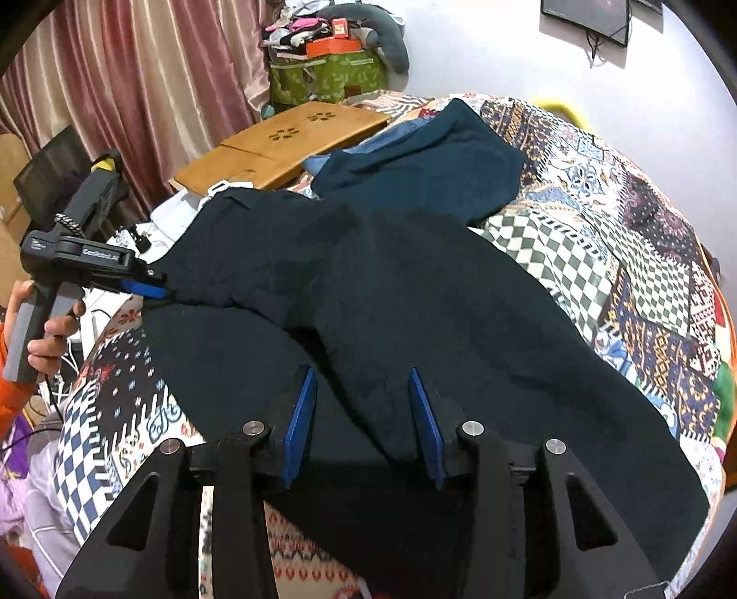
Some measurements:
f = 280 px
<question>Is the spot at pixel (463,170) set back farther from the camera than the spot at pixel (400,91)?
A. Yes
B. No</question>
<answer>B. No</answer>
<question>Is the spot at pixel (131,228) set back farther from the camera than the spot at pixel (290,473)?
A. No
B. Yes</question>
<answer>B. Yes</answer>
<question>Is the spot at pixel (431,298) set back farther from the camera than the spot at pixel (438,96)?
A. Yes
B. No</question>
<answer>B. No</answer>
